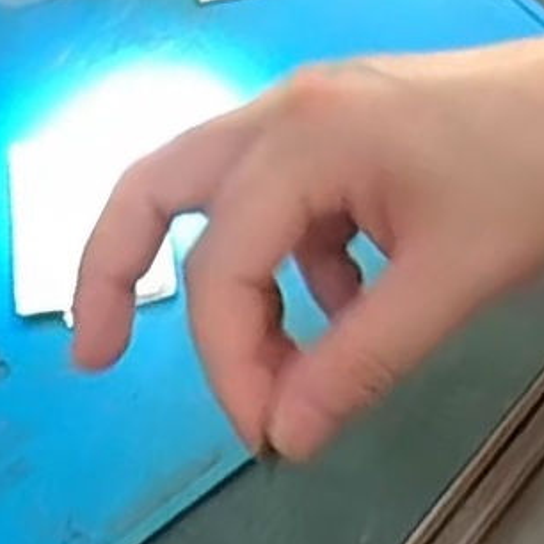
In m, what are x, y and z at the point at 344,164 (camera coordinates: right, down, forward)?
(0.016, -0.024, 0.241)

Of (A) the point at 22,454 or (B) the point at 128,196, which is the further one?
(A) the point at 22,454

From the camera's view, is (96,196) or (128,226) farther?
(96,196)

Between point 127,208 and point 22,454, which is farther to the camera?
point 22,454

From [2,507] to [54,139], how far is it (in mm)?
141

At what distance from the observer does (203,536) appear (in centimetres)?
35.4

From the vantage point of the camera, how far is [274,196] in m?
0.246

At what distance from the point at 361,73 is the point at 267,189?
34mm

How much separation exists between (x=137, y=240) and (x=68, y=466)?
125mm

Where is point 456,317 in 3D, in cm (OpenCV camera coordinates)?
(4.3, 1.1, 25.1)

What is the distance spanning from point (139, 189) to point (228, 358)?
0.171 ft

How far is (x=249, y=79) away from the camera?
44.3 cm

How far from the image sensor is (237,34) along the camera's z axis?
0.450 metres

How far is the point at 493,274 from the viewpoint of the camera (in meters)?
0.247

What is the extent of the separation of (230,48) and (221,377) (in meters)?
0.225

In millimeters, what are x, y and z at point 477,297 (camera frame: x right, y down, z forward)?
(48, 6, 249)

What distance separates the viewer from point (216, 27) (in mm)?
451

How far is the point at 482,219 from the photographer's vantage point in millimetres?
244

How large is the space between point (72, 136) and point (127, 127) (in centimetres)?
2.1

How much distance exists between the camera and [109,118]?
17.09 inches

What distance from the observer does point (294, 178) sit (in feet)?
0.799
